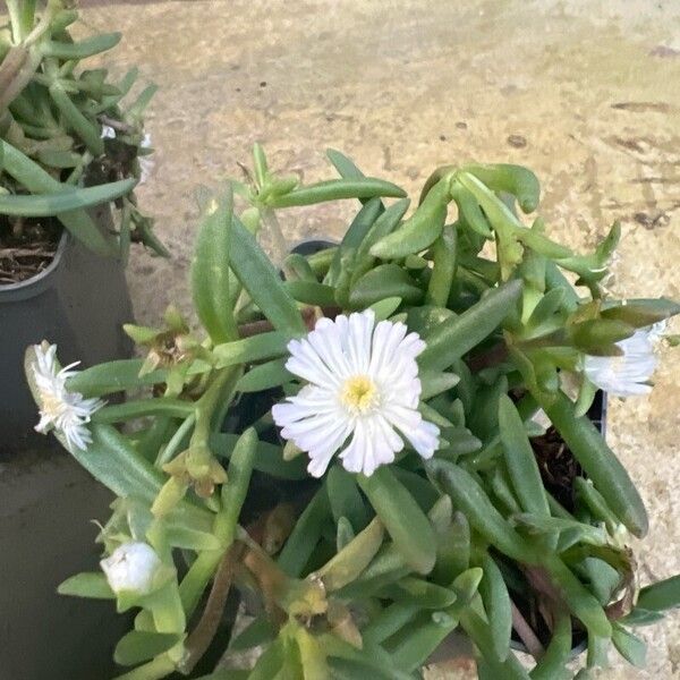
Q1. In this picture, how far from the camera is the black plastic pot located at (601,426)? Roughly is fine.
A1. Approximately 39 centimetres.

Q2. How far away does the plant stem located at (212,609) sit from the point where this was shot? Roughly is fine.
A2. Approximately 34 centimetres.

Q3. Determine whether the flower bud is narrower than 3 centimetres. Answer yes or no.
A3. Yes.

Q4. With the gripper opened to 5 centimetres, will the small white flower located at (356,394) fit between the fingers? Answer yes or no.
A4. Yes.

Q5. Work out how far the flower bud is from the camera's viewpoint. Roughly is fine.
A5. Approximately 31 centimetres.

